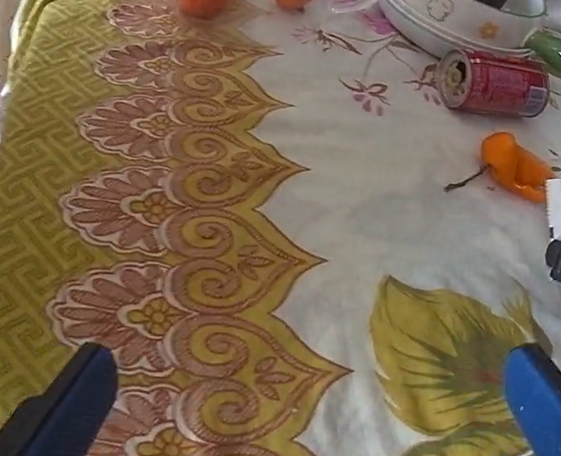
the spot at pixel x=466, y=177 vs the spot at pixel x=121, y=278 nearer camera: spot at pixel x=121, y=278
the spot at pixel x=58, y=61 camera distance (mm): 277
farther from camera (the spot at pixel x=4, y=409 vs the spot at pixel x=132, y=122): spot at pixel x=132, y=122
